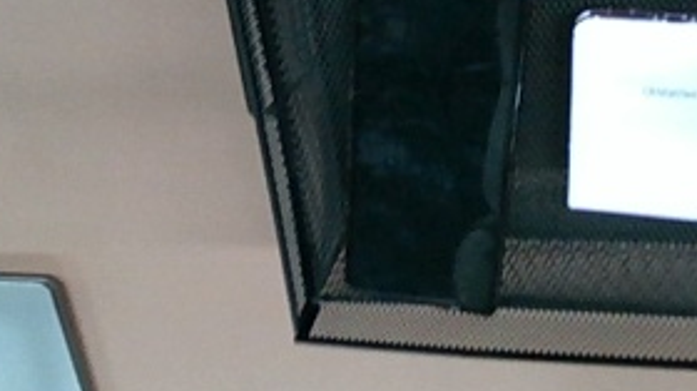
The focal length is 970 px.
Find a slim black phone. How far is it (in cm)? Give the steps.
Position in the image: (439, 46)
Edges: (351, 135), (510, 144)
Apparent size = sqrt((510 - 351)^2 + (144 - 135)^2) = 159 px
Real size: about 6.9 cm
Depth = focal length * real size / apparent size = 970 * 6.9 / 159 = 42.1 cm
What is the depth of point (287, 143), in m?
0.442
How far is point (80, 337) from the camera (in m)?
0.711
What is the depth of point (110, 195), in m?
0.648
